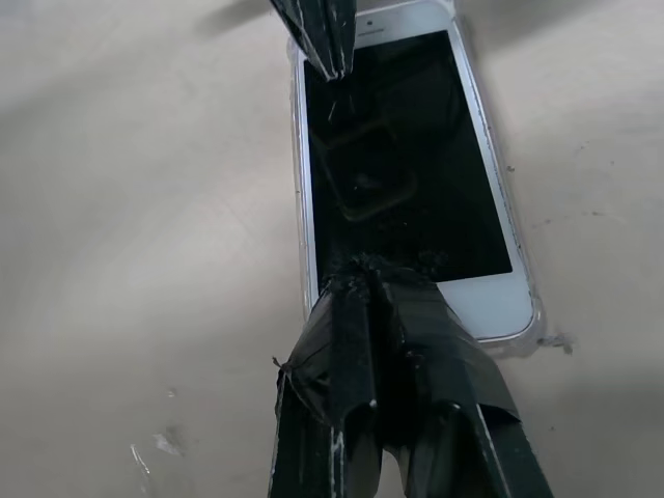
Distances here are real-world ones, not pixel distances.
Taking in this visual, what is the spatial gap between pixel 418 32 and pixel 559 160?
0.191 ft

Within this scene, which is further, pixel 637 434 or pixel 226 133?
pixel 226 133

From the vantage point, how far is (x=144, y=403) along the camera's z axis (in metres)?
0.11

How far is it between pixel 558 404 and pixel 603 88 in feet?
0.27

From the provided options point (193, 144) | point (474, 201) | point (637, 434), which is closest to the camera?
point (637, 434)

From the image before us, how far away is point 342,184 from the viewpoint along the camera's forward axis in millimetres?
114

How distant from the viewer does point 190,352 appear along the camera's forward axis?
0.356 feet

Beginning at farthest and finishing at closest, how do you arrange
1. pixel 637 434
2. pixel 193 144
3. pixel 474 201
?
pixel 193 144, pixel 474 201, pixel 637 434

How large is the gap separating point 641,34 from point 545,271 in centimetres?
7.5

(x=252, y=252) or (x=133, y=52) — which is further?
(x=133, y=52)

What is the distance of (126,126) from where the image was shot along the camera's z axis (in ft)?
0.46

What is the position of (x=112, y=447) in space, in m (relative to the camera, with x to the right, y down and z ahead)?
(-0.056, 0.052, 0.105)

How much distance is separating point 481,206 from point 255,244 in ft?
0.20

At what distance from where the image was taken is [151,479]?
3.95 inches

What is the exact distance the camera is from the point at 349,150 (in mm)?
117

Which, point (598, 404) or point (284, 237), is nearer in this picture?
point (598, 404)

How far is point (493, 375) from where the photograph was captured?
0.06 meters

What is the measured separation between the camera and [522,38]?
0.385 feet

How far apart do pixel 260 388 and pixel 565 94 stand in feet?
0.36

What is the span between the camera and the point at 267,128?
126 mm

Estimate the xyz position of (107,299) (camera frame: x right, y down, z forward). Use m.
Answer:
(-0.065, 0.015, 0.120)

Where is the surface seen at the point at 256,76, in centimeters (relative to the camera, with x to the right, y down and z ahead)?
(-2.3, -5.6, 13.3)

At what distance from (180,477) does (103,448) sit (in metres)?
0.02
